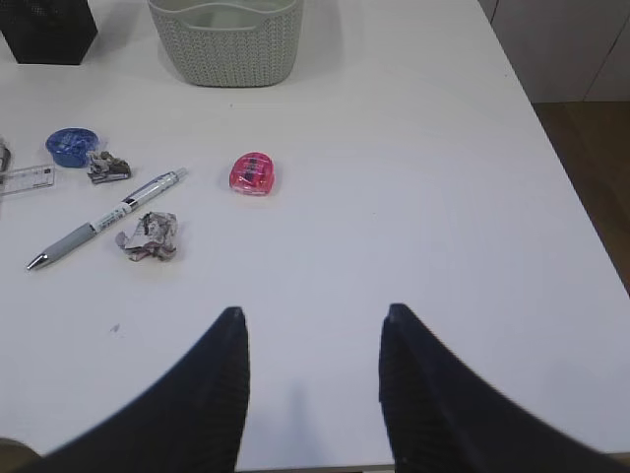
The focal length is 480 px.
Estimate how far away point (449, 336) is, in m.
0.352
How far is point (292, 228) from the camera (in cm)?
41.1
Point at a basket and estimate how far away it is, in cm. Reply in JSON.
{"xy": [228, 43], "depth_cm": 47.4}
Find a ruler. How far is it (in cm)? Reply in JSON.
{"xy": [33, 177], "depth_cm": 42.9}
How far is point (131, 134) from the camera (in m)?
0.481
